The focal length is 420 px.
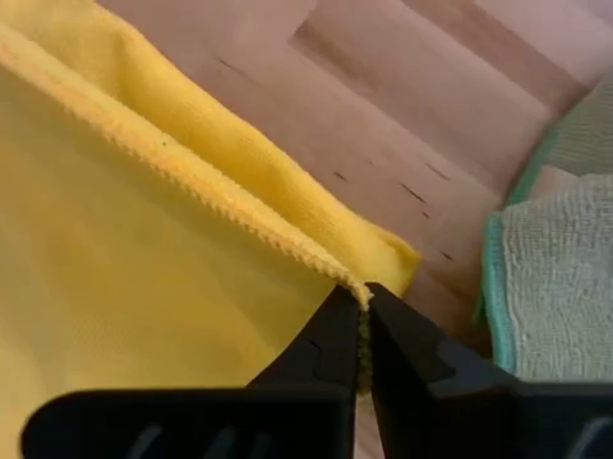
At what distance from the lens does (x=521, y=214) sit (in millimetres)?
133

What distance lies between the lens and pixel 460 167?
0.561 feet

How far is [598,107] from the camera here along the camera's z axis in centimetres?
14.6

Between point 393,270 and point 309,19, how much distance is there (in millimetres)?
110

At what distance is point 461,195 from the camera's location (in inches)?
6.72

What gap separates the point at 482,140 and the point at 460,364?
133mm

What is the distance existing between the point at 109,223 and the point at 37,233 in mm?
31

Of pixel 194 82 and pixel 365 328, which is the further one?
pixel 194 82

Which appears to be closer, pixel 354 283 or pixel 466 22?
pixel 354 283

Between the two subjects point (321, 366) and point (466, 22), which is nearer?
point (321, 366)

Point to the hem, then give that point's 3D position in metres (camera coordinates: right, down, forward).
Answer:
(363, 300), at (0.013, 0.016, 0.094)

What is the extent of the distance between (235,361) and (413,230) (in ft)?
0.289

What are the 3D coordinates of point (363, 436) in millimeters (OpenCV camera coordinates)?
(24, 86, 169)

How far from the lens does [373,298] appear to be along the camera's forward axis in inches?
3.68

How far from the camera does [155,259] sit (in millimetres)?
158

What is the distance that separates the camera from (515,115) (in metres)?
0.171

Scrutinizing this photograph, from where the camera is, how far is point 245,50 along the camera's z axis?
0.569 ft

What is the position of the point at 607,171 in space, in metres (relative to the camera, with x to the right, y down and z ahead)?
(0.106, -0.020, 0.140)
